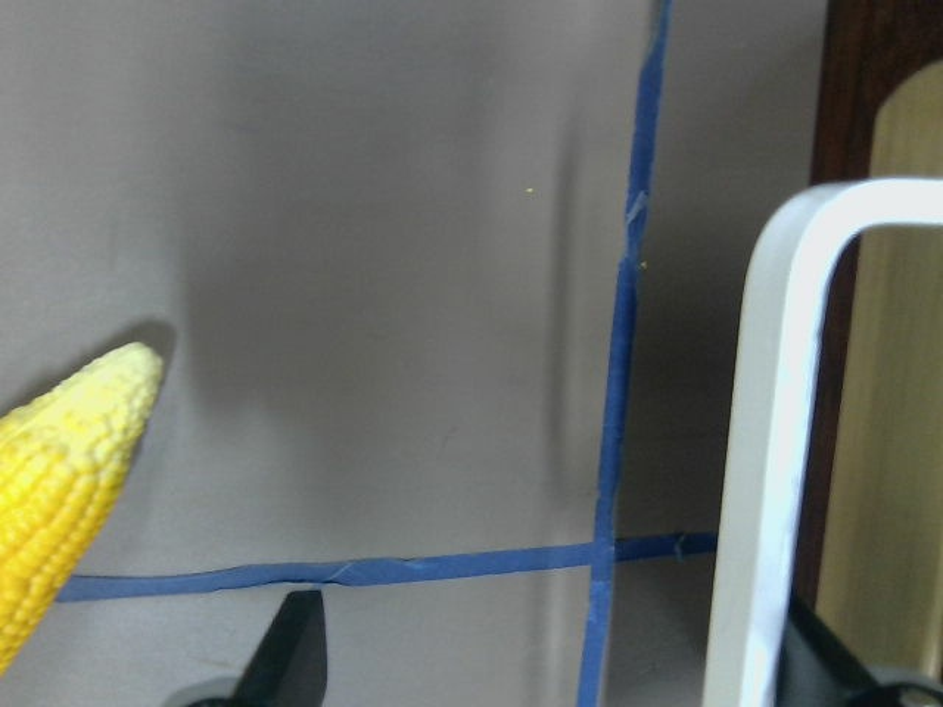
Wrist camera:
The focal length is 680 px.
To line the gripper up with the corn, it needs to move 12.7 centimeters to the left.
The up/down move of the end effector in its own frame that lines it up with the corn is 2.9 centimeters up.
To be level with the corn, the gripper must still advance 3.4 centimeters.
